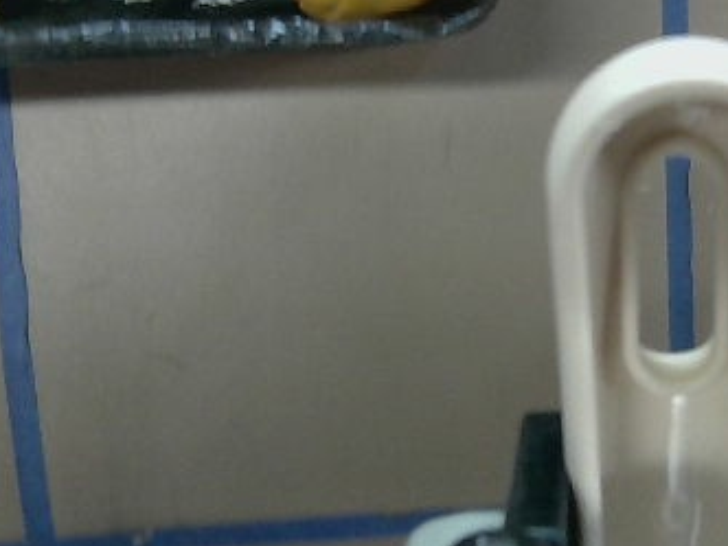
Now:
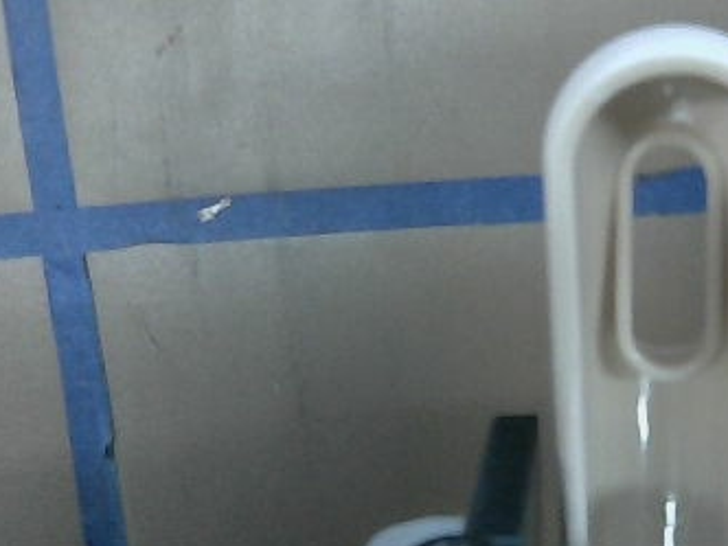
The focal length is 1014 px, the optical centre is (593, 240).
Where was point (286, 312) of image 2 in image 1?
out of view
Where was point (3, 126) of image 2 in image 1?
[8, 490]
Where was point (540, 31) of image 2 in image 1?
[348, 443]
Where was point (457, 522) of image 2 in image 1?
on the gripper
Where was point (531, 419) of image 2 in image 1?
on the gripper
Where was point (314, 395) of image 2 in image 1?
out of view
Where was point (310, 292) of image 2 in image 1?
out of view
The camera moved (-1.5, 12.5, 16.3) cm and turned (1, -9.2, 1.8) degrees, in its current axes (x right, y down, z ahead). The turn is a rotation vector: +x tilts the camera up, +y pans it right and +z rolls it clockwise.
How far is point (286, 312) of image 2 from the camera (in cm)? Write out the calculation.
Match in image 1: out of view, so can't triangulate
Depth by eye ≈ 21.8 cm
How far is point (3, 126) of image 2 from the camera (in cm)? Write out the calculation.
Match in image 1: (8, 490)
Lens distortion: small
With the camera's turn undone = (8, 490) rotated by (-1, 9.2, -1.8) degrees = (214, 504)
Disparity in y = 504 - 126 = 378 px
Pixels from centre = 504 - 240 = 264 px
Depth = (focal length * move down - pixels from centre * move ahead) / disparity = (1014 * 12.5 - 264 * 16.3) / 378 = (12675 - 4303.2) / 378 = 8371.8 / 378 = 22.1 cm
